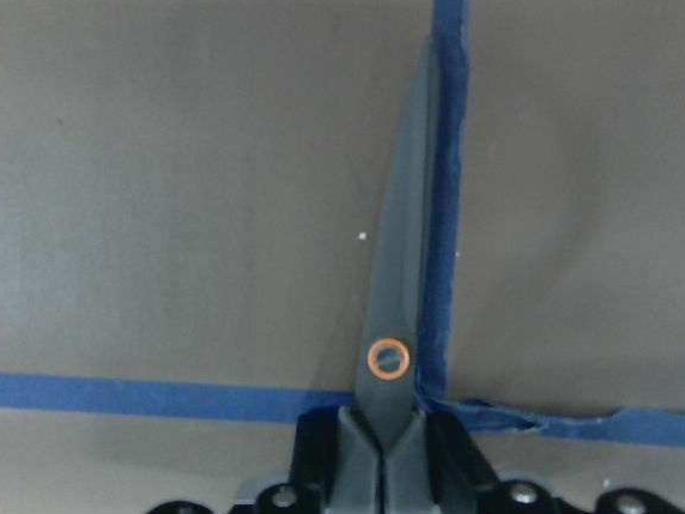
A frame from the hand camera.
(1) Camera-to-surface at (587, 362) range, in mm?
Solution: 153 mm
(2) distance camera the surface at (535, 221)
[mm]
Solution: 150 mm
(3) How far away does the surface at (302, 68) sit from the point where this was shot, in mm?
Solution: 147 mm
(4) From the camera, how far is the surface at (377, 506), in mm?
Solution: 139 mm
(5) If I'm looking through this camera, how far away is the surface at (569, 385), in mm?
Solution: 154 mm
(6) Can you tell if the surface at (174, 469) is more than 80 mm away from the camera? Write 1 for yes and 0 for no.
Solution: 1
